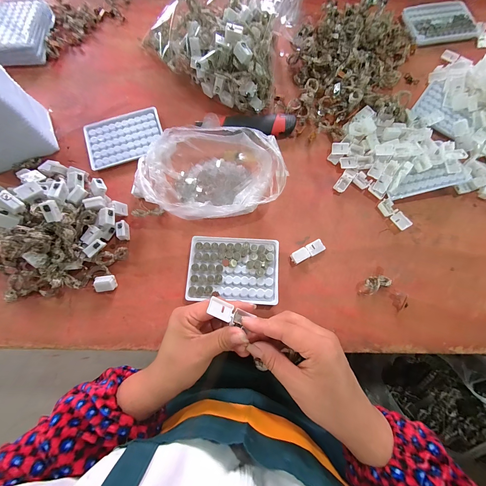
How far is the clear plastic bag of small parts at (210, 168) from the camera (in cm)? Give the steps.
Edges: (134, 174), (288, 173)
Real size ~ 23.7 cm
Size in pixels = sqrt((288 - 134)**2 + (174 - 173)**2) = 154 px
Focal length ~ 230 px
Depth = focal length * real size / size in pixels = 230 * 23.7 / 154 = 35.4 cm
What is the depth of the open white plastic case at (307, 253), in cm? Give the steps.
Edges: (291, 260), (323, 243)
Real size ~ 5.5 cm
Size in pixels = sqrt((323 - 291)**2 + (260 - 243)**2) = 36 px
Depth = focal length * real size / size in pixels = 230 * 5.5 / 36 = 35.1 cm
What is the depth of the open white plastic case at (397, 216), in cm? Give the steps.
Edges: (380, 200), (407, 228)
Real size ~ 6.2 cm
Size in pixels = sqrt((407 - 380)**2 + (228 - 200)**2) = 39 px
Depth = focal length * real size / size in pixels = 230 * 6.2 / 39 = 36.6 cm
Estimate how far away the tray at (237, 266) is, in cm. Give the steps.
Edges: (187, 270), (278, 270)
Real size ~ 13.2 cm
Size in pixels = 278 - 187 = 91 px
Depth = focal length * real size / size in pixels = 230 * 13.2 / 91 = 33.4 cm
